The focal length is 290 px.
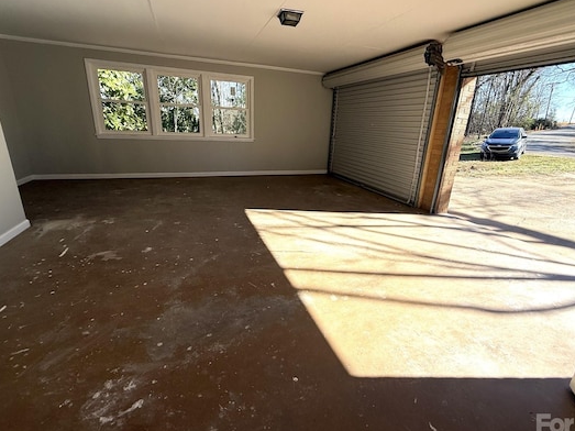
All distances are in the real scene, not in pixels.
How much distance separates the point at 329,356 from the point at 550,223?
4543 mm

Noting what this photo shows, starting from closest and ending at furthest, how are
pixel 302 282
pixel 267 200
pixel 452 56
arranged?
pixel 302 282 < pixel 452 56 < pixel 267 200

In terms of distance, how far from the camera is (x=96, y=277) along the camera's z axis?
8.33ft

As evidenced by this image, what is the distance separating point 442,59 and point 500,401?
4029 mm

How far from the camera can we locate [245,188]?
5.83 metres

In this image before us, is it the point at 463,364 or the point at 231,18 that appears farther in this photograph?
the point at 231,18

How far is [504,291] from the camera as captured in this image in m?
2.45

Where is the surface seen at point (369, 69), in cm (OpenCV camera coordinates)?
(153, -267, 521)

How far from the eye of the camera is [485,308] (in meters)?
2.23

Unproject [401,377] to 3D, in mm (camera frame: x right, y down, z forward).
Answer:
(655, 925, 1617)

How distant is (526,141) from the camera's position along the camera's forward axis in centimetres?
1097

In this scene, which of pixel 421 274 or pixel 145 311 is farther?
pixel 421 274

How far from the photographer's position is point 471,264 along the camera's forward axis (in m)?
2.93

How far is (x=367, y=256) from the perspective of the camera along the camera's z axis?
3074 millimetres

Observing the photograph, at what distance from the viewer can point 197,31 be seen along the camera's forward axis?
425cm

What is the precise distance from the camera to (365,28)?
3647 millimetres

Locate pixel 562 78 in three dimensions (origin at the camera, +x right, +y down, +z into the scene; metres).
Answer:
(13.06, -6.49, 13.11)

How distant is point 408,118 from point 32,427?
5433 mm

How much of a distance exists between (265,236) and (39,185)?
483 cm

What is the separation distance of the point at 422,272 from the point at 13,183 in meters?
4.43

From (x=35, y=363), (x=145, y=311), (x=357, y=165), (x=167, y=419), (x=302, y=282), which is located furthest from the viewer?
(x=357, y=165)

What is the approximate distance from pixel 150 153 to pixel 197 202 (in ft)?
7.95

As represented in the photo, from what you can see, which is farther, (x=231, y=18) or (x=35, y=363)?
(x=231, y=18)
